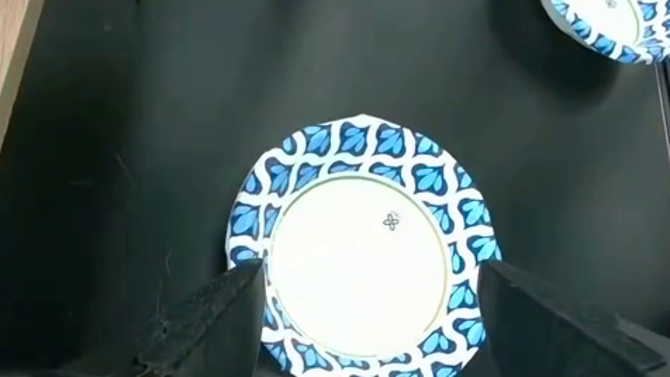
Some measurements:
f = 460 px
Pixel [593, 267] has a depth from the camera of 39.3 cm.
Pixel [565, 69] has a depth from the camera of 45.4 cm.
Pixel [541, 104] has a depth from the camera of 43.1 cm.
